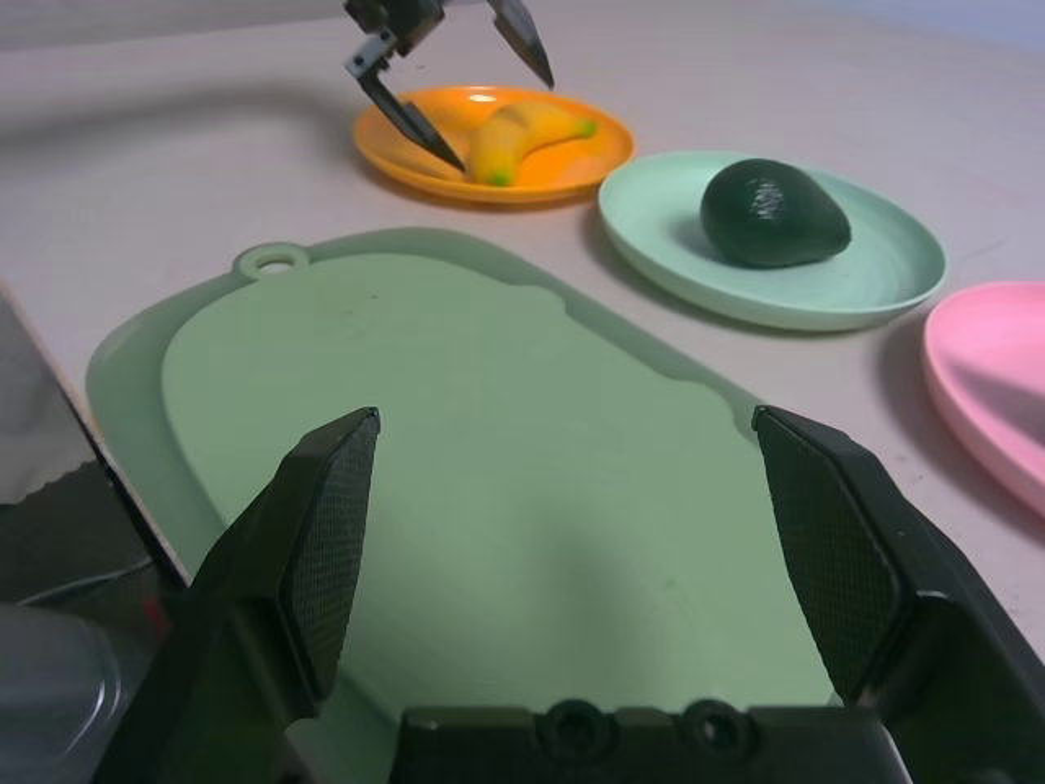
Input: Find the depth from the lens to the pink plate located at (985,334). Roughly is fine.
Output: Roughly 31 cm
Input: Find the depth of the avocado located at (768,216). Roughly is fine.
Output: Roughly 31 cm
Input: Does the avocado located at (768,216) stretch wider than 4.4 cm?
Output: Yes
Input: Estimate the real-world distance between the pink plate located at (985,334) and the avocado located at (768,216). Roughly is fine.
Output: Roughly 12 cm
